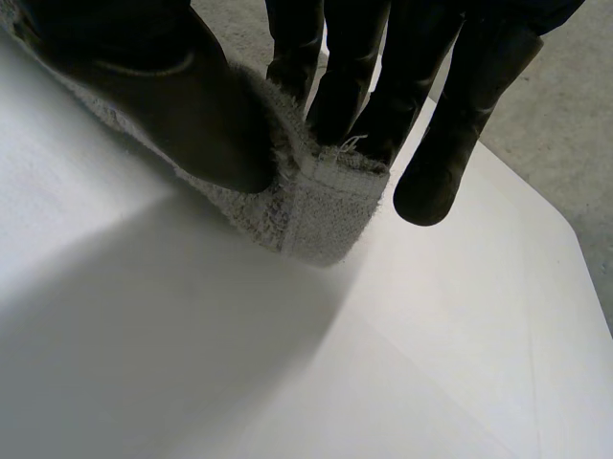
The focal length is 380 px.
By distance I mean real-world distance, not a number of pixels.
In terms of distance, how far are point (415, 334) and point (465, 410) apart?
1.79 inches

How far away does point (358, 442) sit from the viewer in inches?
5.85

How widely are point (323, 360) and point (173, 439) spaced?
68 millimetres

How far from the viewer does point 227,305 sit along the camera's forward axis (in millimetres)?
152

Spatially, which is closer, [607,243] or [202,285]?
[202,285]

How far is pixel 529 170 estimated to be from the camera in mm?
622

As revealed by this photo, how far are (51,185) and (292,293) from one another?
0.106m

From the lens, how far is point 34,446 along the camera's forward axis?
9.9 centimetres

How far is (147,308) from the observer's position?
134mm

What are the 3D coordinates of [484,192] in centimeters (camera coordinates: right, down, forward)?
(21.2, -4.0, 44.0)

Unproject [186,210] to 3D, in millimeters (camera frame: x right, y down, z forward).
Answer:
(-52, -7, 167)

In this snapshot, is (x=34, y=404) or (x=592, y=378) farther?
(x=592, y=378)

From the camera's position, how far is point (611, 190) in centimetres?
58.4

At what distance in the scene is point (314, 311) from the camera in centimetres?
17.6

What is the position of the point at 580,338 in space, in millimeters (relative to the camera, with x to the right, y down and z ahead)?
(254, 103, 342)

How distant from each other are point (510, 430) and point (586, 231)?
559 mm

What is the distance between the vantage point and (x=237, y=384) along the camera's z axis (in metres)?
0.135

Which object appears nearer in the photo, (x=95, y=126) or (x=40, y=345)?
(x=40, y=345)

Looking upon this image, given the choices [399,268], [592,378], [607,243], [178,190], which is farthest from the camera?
[607,243]

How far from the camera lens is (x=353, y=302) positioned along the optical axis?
0.641 feet

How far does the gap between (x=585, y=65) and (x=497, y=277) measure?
427 millimetres

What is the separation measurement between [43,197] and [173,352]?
7.4 centimetres

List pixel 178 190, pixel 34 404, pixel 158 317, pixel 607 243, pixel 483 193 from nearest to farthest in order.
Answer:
pixel 34 404
pixel 158 317
pixel 178 190
pixel 483 193
pixel 607 243
